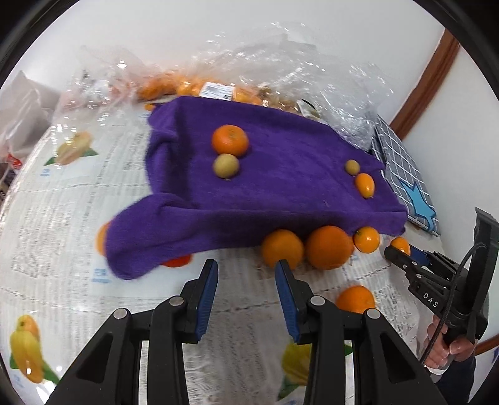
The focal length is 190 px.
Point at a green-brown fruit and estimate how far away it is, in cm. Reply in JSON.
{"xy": [226, 166], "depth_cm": 18.2}
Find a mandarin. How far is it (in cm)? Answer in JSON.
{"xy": [230, 140], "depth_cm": 19.6}
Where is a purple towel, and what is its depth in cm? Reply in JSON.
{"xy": [274, 174], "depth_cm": 22.2}
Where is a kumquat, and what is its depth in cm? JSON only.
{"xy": [365, 185], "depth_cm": 24.6}
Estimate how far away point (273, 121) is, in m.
0.282
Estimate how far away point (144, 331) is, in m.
0.062
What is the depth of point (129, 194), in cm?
15.6
